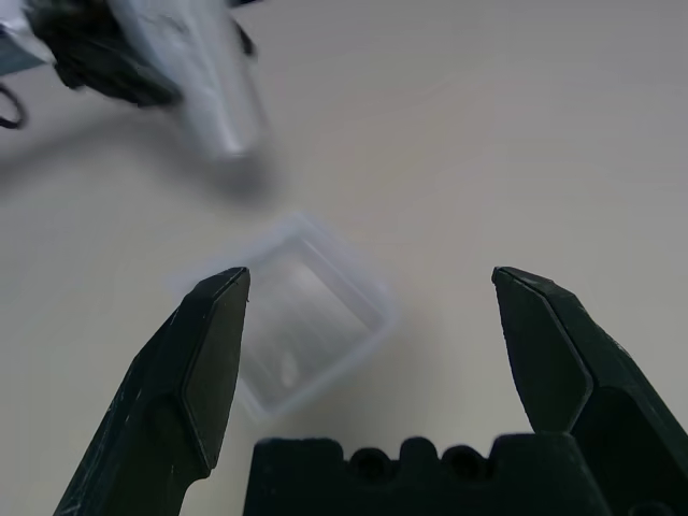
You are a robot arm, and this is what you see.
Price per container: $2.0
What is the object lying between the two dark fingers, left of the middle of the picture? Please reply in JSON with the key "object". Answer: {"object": "clear plastic container"}
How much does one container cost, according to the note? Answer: One container costs $2.0.
Checking: how far is the spot at (643, 428) from my camera right now? (in centimeters) Roughly is fine. Tell me briefly. Answer: Close to 7 cm.
From the camera, how far is the point at pixel (219, 82)? (in centimeters) Roughly is fine. Tell me briefly. Answer: Estimated at 24 cm.
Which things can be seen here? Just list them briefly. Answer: I can see a dark gripper, a translucent plastic container, a blurry white and black object, and a pale surface.
For the log: distance between the spot at (643, 428) and the point at pixel (219, 82)? (in centimeters) Roughly is fine. Tell me briefly. Answer: 24 cm
How far back is the spot at (187, 61) relative to the spot at (118, 446), as seen by the camera? (in centimeters) Roughly is fine. Tell me briefly. Answer: Looks like 16 cm.
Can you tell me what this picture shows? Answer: A blurry view past two dark gripper fingers shows a clear plastic container on a pale surface, with a white and black object at the upper left.
